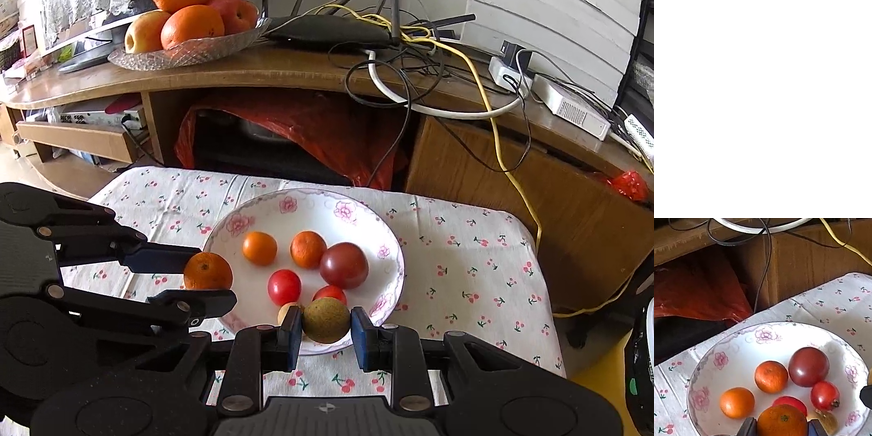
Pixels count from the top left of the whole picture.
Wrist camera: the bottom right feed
the depth at the surface at (663,245)? Answer in a sentence. -> Measured from the camera, the surface at (663,245) is 11.4in away.
How far does the surface at (764,423) lie from the point of view of this shot? Answer in a sentence. -> The surface at (764,423) has a depth from the camera of 5.5in.
The surface at (764,423) and the surface at (771,249): distance? Answer in a sentence. -> The surface at (764,423) and the surface at (771,249) sit about 11.4in from each other.
Is the distance from the camera to the surface at (771,249) greater than the distance to the surface at (696,274)? Yes or no? -> No
i need the depth for the surface at (808,332)
Answer in a sentence. -> The image puts the surface at (808,332) at a depth of 12.3in.
The surface at (727,318) or the surface at (844,355), which one's closer? Answer in a sentence. -> The nearer to the camera, of the surface at (844,355) and the surface at (727,318), is the surface at (844,355).
